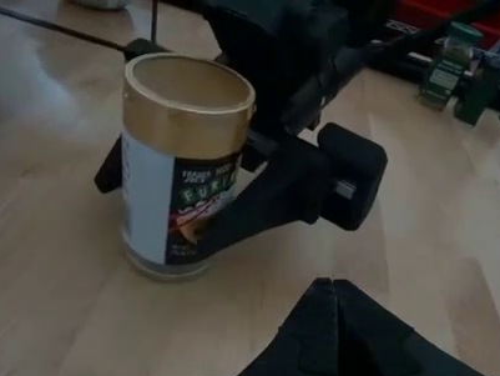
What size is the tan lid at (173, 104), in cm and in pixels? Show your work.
True size ≈ 5.6 cm
Opposite edges: (123, 95), (248, 119)
Size in pixels = √((248 - 123)² + (119 - 95)²) = 127 px
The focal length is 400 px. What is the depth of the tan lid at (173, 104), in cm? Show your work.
Distance from the camera = focal length × true size / size in pixels = 400 × 5.6 / 127 = 17.6 cm
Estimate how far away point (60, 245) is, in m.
0.235
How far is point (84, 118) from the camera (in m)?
0.333
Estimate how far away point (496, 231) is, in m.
0.382
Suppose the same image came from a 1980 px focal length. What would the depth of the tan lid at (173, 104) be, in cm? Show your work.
Distance from the camera = focal length × true size / size in pixels = 1980 × 5.6 / 127 = 87.3 cm
